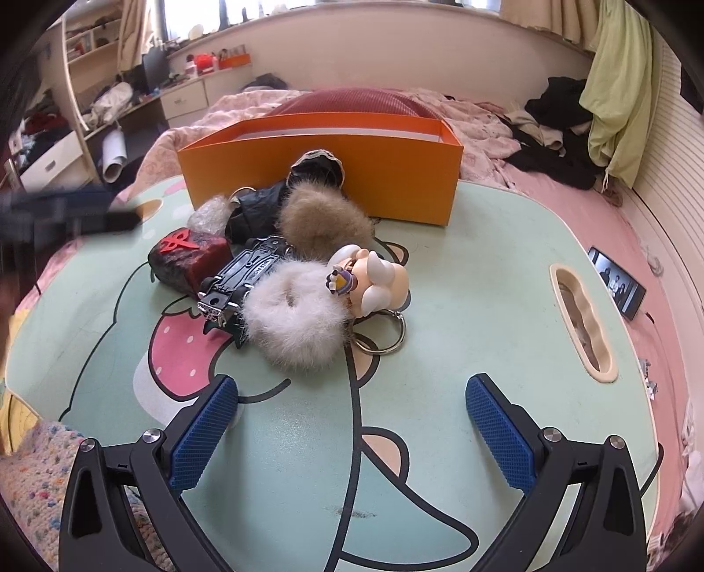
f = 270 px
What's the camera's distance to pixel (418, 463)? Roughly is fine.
I'd say 91 millimetres.
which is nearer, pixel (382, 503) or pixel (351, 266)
pixel (382, 503)
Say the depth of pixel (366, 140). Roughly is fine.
161 millimetres, roughly.
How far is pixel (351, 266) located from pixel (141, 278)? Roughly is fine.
176 millimetres
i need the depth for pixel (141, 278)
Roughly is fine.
I'd estimate 169 millimetres.
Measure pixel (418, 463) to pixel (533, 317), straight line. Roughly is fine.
Around 113 millimetres.
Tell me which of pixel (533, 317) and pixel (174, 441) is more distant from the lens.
Pixel (533, 317), it's more distant.
